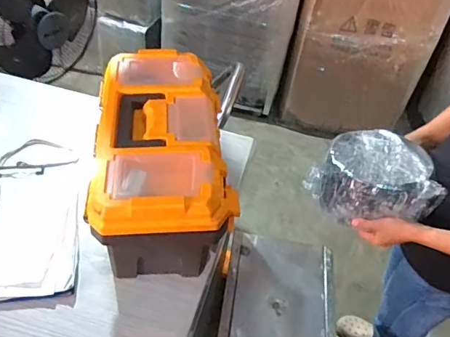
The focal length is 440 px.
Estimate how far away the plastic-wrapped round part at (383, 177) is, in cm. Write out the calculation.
Edge pixels: (304, 186), (443, 186)
Real size ~ 28.7 cm
Size in pixels = 443 - 304 = 139 px
Distance = focal length * real size / size in pixels = 440 * 28.7 / 139 = 90.8 cm
